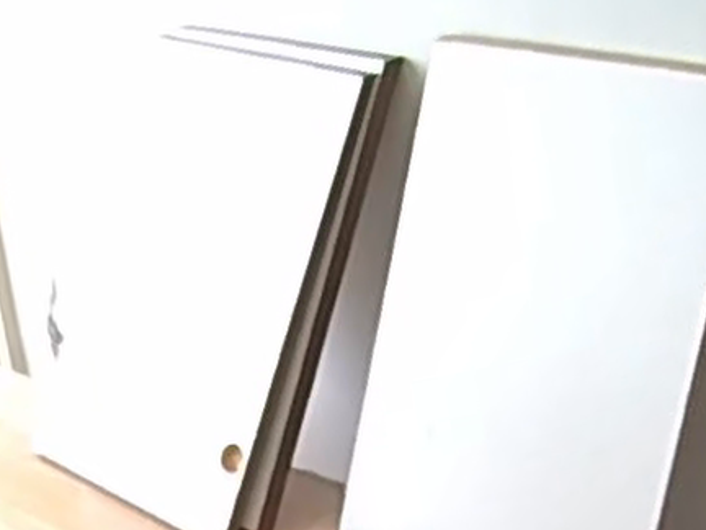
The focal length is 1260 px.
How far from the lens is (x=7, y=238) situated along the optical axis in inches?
84.69

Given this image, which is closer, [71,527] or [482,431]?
[482,431]

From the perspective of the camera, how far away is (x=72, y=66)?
6.177 ft

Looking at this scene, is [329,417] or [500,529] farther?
[329,417]

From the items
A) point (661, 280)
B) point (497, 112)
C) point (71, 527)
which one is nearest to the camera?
point (661, 280)

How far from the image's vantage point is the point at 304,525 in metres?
1.391

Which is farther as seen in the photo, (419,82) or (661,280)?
(419,82)

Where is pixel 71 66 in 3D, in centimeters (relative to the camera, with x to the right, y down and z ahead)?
(-42.4, -29.8, 188.9)

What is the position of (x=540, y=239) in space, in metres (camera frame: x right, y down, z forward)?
(0.188, -0.025, 1.280)

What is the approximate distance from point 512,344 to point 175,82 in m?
0.601

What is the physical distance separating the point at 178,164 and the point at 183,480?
43.8 cm

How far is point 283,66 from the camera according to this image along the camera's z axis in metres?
1.472

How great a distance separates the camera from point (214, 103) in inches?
61.26

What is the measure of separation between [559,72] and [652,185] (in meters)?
0.152

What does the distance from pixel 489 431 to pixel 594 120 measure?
331 millimetres

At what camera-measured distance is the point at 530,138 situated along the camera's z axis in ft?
4.199

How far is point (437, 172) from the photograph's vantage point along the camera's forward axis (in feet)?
4.406

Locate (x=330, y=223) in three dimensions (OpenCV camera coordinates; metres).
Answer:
(-0.025, -0.046, 1.400)

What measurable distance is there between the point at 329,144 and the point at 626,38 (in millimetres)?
337

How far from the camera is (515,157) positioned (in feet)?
4.234

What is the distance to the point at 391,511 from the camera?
1.358 metres

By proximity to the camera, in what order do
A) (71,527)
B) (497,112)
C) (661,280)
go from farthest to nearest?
(71,527) > (497,112) > (661,280)

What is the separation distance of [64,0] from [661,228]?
1.050 meters
